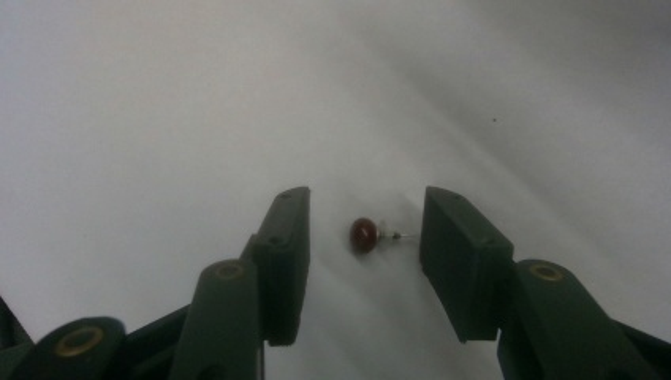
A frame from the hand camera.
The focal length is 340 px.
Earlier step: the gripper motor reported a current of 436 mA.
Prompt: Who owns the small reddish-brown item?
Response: Can't tell from the photo.

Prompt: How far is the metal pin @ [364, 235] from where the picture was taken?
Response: About 4.5 in from the camera.

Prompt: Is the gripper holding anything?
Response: No, its jaws are open and not gripping anything.

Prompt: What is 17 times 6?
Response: 17 times 6 is 102.

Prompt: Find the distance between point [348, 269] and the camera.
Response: Point [348, 269] sits about 4.6 in away.

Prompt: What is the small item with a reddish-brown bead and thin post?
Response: It looks like a stud earring.

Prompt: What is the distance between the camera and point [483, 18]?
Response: I'd say 5.1 in.

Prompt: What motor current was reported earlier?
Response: 436 mA

